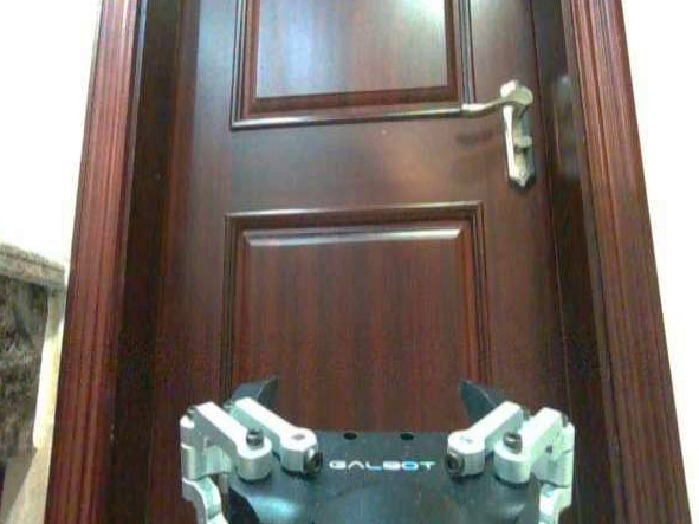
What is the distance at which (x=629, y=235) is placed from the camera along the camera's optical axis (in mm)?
515

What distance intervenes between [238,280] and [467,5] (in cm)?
56.8

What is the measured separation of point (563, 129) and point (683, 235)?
19.3 centimetres

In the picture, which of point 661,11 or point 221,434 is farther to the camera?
point 661,11

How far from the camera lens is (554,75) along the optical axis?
2.053ft

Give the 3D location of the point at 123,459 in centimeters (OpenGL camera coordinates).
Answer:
(-33.6, -22.0, -57.2)

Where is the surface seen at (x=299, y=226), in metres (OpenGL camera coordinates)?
(-0.087, 0.047, -0.678)

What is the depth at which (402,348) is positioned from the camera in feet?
2.073

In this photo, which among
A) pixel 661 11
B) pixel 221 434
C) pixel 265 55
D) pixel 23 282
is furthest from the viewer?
pixel 265 55

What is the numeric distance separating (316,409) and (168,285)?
0.308 metres

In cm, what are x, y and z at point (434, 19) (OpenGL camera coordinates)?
(16.0, 34.1, -71.9)

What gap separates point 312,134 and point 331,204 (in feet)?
0.353

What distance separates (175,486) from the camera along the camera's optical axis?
0.623 m

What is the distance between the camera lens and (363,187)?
0.678 m

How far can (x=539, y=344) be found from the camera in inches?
23.99

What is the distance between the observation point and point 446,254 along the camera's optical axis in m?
0.648

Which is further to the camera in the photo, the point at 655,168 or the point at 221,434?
the point at 655,168

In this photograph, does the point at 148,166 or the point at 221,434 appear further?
the point at 148,166

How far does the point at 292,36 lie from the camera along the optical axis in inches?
29.11

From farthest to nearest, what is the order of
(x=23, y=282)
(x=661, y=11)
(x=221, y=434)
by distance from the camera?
(x=661, y=11) → (x=23, y=282) → (x=221, y=434)

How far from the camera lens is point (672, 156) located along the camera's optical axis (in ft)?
1.780

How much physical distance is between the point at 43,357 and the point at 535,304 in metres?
0.749

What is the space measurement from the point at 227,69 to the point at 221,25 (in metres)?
0.075
